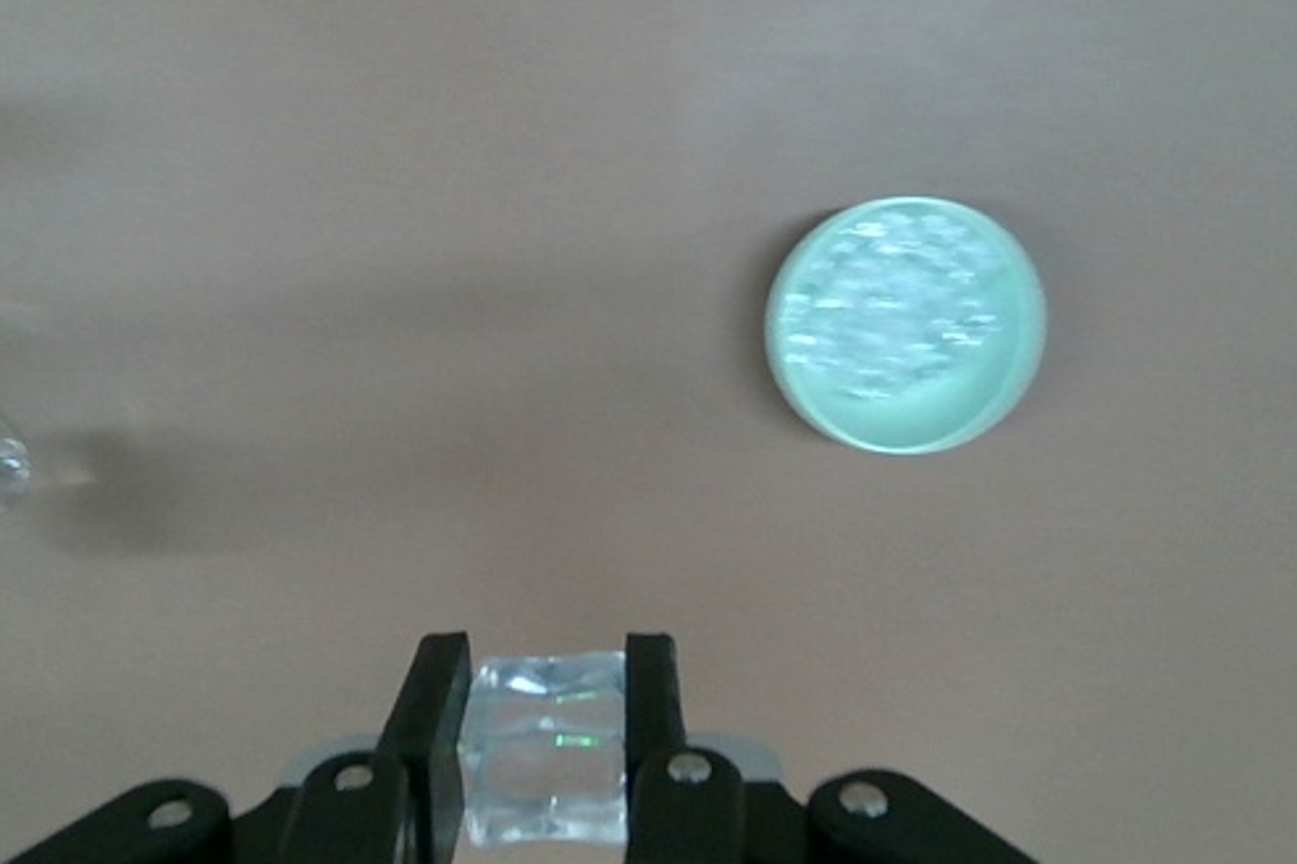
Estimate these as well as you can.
Q: Do you know how wide the green bowl is? Answer in a sentence.
A: The real width of the green bowl is roughly 5.5 inches.
Q: distance from camera to the green bowl? Answer in a sentence.
A: In this image, the depth of the green bowl is roughly 21.5 inches.
